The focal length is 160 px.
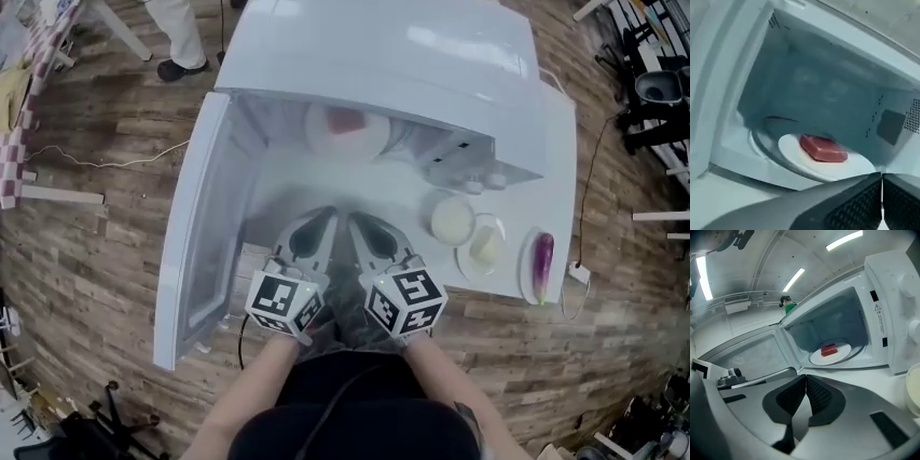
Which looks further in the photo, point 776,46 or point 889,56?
point 776,46

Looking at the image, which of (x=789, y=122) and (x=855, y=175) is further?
(x=789, y=122)

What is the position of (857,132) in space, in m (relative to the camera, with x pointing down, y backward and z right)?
(0.053, -0.458, 0.144)

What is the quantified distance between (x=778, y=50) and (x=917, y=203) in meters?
0.36

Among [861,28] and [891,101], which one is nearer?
[861,28]

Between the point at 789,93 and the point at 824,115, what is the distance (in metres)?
0.11

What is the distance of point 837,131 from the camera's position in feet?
1.51

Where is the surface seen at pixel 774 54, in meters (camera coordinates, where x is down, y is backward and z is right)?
(-0.123, -0.348, -0.068)

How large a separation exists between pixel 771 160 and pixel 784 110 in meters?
0.24

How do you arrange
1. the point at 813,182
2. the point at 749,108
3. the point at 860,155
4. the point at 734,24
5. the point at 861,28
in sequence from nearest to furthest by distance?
the point at 734,24 → the point at 861,28 → the point at 813,182 → the point at 860,155 → the point at 749,108

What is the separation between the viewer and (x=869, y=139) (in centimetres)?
42.1

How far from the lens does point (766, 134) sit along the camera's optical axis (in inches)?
11.54

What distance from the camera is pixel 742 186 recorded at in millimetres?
230

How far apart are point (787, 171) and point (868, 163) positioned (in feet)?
0.43

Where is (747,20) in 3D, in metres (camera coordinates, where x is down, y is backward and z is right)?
(-0.091, -0.162, -0.065)

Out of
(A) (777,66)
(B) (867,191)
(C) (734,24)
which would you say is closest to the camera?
(B) (867,191)

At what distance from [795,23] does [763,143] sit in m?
0.17

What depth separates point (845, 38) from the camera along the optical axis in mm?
187

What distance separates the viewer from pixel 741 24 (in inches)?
6.24

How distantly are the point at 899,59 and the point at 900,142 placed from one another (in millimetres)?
170

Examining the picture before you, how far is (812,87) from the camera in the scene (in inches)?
17.52

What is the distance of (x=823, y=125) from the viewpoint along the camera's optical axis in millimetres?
461

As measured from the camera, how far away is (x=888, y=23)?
4.00 m
